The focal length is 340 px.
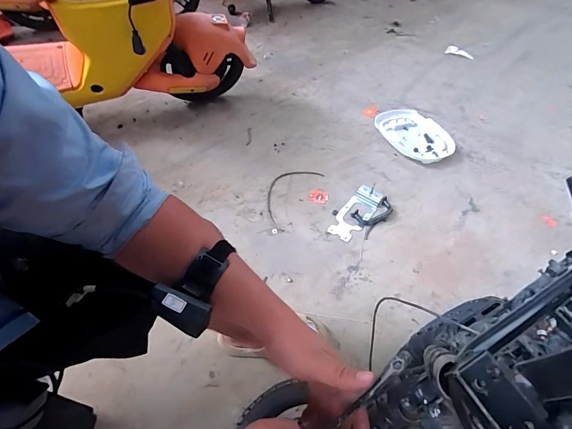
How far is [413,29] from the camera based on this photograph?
2.250m

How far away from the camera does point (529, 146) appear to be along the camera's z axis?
4.863 ft

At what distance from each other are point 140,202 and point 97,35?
3.056 feet

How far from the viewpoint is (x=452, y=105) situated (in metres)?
1.708

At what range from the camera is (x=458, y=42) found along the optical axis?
208.8 centimetres

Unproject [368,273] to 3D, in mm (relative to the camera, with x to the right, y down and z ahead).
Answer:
(256, 184, 1045)

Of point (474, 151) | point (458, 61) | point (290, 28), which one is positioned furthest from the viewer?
point (290, 28)

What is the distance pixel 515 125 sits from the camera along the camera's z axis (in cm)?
158.3

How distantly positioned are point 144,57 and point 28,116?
982 mm

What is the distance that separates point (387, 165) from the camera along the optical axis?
4.559ft

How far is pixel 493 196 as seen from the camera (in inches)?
51.38

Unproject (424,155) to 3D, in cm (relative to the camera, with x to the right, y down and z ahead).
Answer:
(57.7, -24.4, 139.3)

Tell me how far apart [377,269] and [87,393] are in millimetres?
834

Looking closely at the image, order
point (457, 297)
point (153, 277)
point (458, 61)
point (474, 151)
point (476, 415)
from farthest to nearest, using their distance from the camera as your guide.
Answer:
point (458, 61) → point (474, 151) → point (457, 297) → point (153, 277) → point (476, 415)

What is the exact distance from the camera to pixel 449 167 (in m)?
1.377

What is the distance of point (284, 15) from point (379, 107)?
1130 millimetres

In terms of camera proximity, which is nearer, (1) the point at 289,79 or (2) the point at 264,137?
(2) the point at 264,137

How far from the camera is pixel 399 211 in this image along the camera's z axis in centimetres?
121.4

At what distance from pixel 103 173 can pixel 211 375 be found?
669 millimetres

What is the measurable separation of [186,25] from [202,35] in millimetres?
63

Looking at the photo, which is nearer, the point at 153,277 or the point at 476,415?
the point at 476,415

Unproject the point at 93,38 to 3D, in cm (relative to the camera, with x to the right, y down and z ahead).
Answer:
(-58.9, -53.9, 104.1)
